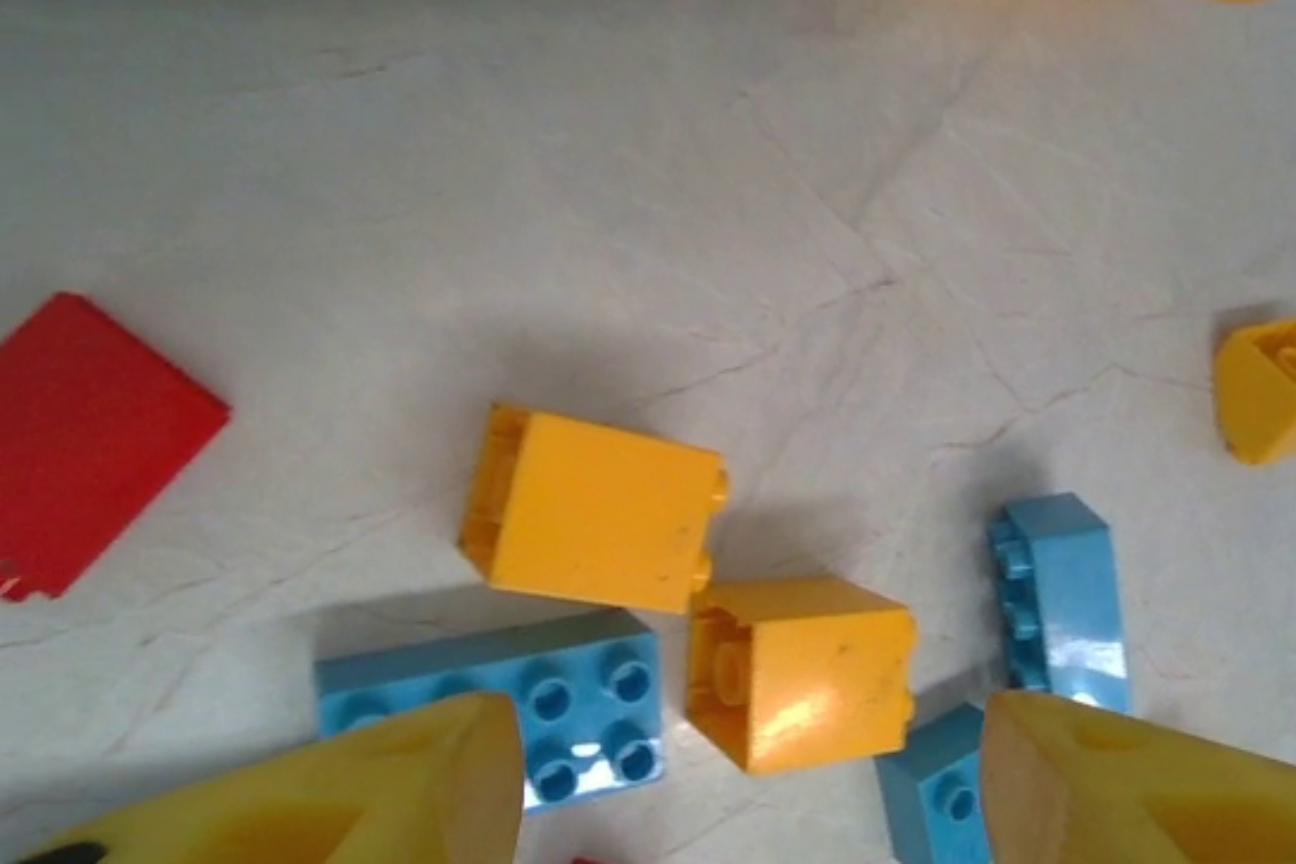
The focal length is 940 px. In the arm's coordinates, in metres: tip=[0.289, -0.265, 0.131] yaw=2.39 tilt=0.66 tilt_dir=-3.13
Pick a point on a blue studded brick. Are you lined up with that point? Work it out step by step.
Blue studded brick: pixel (549, 700)
Where the gripper would land if lowered vertically: (522, 588)
Offset right in the image: about 0.008 m
Offset up in the image: about -0.025 m
Image right, in the arm's axes = (cos(yaw), sin(yaw)) = (cos(2.39), sin(2.39)) = (-0.731, 0.683)
Image up, in the arm's axes = (-sin(yaw), cos(yaw)) = (-0.683, -0.731)
Move = offset right * image right + offset up * image up = 0.008 * (-0.731, 0.683) + (-0.025) * (-0.683, -0.731) = (0.011, 0.024) m
New position = tip + move = (0.289, -0.265) + (0.011, 0.024) = (0.300, -0.241) m
Distance to move = sqrt(0.011^2 + 0.024^2) = 0.026 m
Lined up (within 0.02 m)? 0.026 >= 0.02, so no
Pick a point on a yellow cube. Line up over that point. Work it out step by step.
Yellow cube: pixel (799, 672)
Where the gripper would land if lowered vertically: (522, 588)
Offset right in the image: about 0.057 m
Offset up in the image: about -0.024 m
Image right, in the arm's axes = (cos(yaw), sin(yaw)) = (cos(2.39), sin(2.39)) = (-0.731, 0.683)
Image up, in the arm's axes = (-sin(yaw), cos(yaw)) = (-0.683, -0.731)
Move = offset right * image right + offset up * image up = 0.057 * (-0.731, 0.683) + (-0.024) * (-0.683, -0.731) = (-0.025, 0.056) m
New position = tip + move = (0.289, -0.265) + (-0.025, 0.056) = (0.264, -0.209) m
Distance to move = sqrt((-0.025)^2 + 0.056^2) = 0.061 m
Already lined up (within 0.02 m)? 0.061 >= 0.02, so no
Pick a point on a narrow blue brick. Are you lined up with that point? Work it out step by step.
Narrow blue brick: pixel (1061, 598)
Where the gripper would land if lowered vertically: (522, 588)
Offset right in the image: about 0.130 m
Offset up in the image: about -0.018 m
Image right, in the arm's axes = (cos(yaw), sin(yaw)) = (cos(2.39), sin(2.39)) = (-0.731, 0.683)
Image up, in the arm's axes = (-sin(yaw), cos(yaw)) = (-0.683, -0.731)
Move = offset right * image right + offset up * image up = 0.130 * (-0.731, 0.683) + (-0.018) * (-0.683, -0.731) = (-0.083, 0.102) m
New position = tip + move = (0.289, -0.265) + (-0.083, 0.102) = (0.206, -0.163) m
Distance to move = sqrt((-0.083)^2 + 0.102^2) = 0.132 m
Lined up (within 0.02 m)? 0.132 >= 0.02, so no
